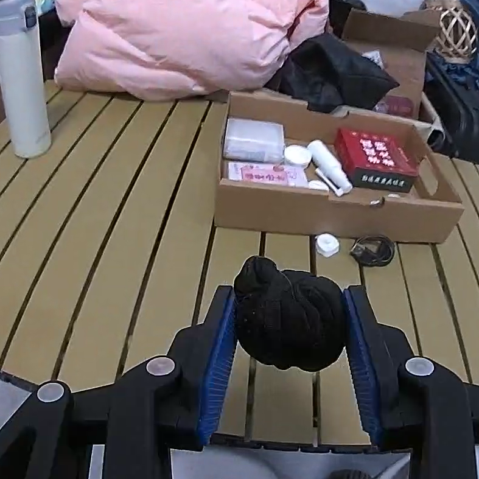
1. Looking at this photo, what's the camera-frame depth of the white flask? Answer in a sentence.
Measured from the camera, the white flask is 36.2 centimeters away.
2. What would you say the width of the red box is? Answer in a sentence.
To fit around the red box, the fingers should spread 12.2 centimeters.
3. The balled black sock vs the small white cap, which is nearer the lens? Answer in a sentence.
Of the balled black sock and the small white cap, the camera is closer to the balled black sock.
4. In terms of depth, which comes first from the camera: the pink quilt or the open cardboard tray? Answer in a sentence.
Between the open cardboard tray and the pink quilt, the nearer to the camera turns out to be the open cardboard tray.
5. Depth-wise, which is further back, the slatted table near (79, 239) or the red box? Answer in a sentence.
Between the slatted table and the red box, the object deeper in the scene is the red box.
